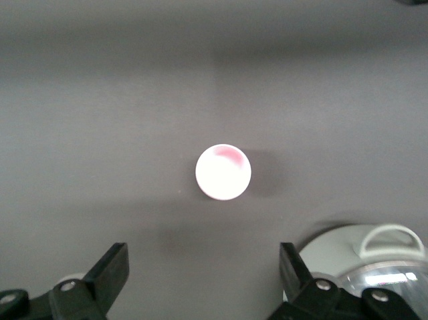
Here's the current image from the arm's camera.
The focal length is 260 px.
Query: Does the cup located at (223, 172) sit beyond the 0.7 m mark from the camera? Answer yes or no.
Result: no
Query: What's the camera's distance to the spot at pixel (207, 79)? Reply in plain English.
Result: The depth of the spot at pixel (207, 79) is 0.423 m.
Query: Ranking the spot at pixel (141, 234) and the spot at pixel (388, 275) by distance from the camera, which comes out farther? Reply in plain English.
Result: Between the spot at pixel (141, 234) and the spot at pixel (388, 275), the object deeper in the scene is the spot at pixel (141, 234).
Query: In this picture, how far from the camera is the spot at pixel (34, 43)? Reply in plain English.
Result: From the viewpoint of this photo, the spot at pixel (34, 43) is 0.451 m away.
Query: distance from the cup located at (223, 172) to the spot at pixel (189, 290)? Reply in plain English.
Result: The real-world distance between the cup located at (223, 172) and the spot at pixel (189, 290) is approximately 0.229 m.
